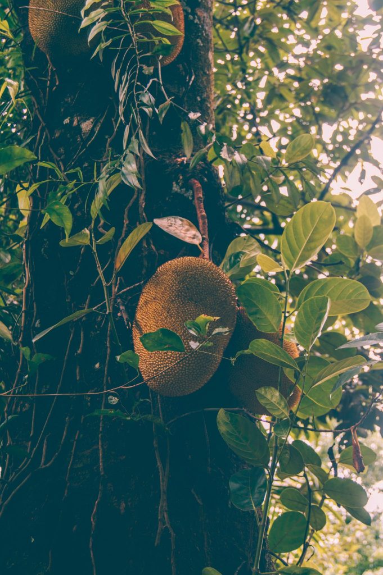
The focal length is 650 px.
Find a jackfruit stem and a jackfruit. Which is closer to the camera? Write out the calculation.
Jackfruit stem: at (201, 217), depth ≈ 163.6 cm
Jackfruit: at (172, 312), depth ≈ 144.0 cm
Comparison: 144.0 < 163.6
Closer: jackfruit
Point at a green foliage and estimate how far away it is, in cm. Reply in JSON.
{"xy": [243, 438], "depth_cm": 131.3}
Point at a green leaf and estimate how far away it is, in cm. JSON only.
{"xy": [306, 233], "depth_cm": 134.5}
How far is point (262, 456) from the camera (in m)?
1.315
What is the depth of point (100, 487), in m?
1.319
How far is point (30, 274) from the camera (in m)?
1.670
